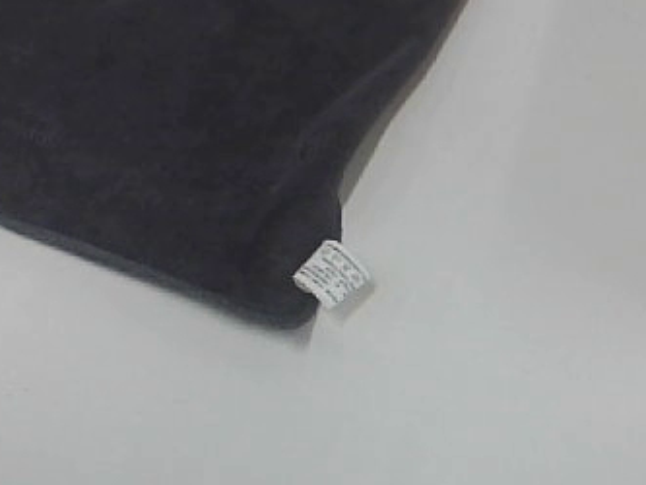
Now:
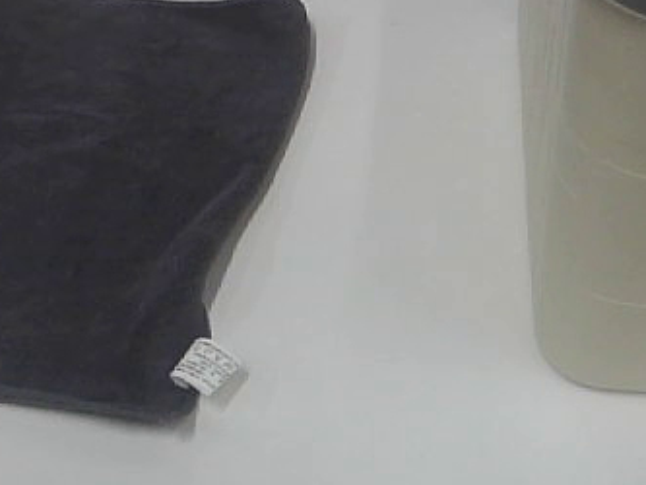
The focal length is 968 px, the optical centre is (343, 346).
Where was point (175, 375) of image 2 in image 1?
[297, 278]
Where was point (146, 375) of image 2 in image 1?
[267, 271]
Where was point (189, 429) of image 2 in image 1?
[304, 339]
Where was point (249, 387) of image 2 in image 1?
[374, 302]
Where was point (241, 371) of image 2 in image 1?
[368, 284]
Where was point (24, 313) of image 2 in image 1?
[150, 174]
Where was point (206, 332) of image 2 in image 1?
[337, 234]
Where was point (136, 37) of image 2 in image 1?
out of view
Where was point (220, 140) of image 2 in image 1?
[385, 0]
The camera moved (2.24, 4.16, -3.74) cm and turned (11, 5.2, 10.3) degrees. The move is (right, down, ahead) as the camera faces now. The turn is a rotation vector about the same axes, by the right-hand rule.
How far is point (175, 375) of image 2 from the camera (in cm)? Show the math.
In image 1: (297, 278)
Lens distortion: small
Without the rotation = (297, 278) rotated by (-11, -5.2, -10.3) degrees = (213, 481)
Shift in y = 481 − 375 = 106 px
Pixels from centre = 481 − 346 = 135 px
Depth = (focal length × move down − pixels from centre × move ahead) ÷ shift = (968 × 4.16 − 135 × (-3.74)) ÷ 106 = (4026.88 − (-504.9)) ÷ 106 = 4531.78 ÷ 106 = 42.8 cm
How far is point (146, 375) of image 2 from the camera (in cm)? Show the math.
In image 1: (267, 271)
Lens distortion: small
Without the rotation = (267, 271) rotated by (-11, -5.2, -10.3) degrees = (182, 480)
Shift in y = 480 − 375 = 105 px
Pixels from centre = 480 − 346 = 134 px
Depth = (focal length × move down − pixels from centre × move ahead) ÷ shift = (968 × 4.16 − 134 × (-3.74)) ÷ 105 = (4026.88 − (-501.16)) ÷ 105 = 4528.04 ÷ 105 = 43.1 cm
